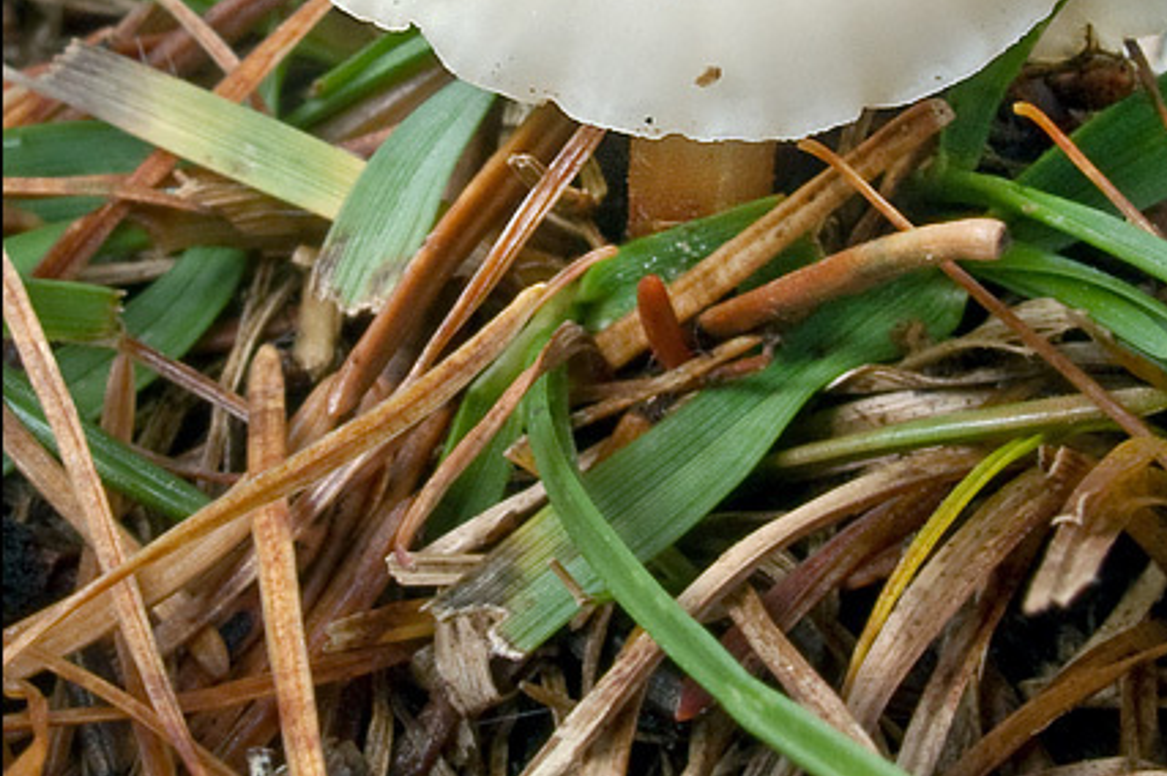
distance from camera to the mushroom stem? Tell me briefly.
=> Roughly 10.9 cm.
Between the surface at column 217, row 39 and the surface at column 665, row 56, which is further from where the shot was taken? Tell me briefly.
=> Looks like the surface at column 217, row 39.
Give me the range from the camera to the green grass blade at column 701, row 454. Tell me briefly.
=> Somewhere near 10.1 cm.
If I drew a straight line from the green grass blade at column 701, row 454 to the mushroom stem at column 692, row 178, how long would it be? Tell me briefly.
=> Close to 1.4 cm.
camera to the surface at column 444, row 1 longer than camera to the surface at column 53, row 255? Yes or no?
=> No.
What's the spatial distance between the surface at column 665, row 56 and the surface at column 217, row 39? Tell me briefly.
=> 4.0 cm
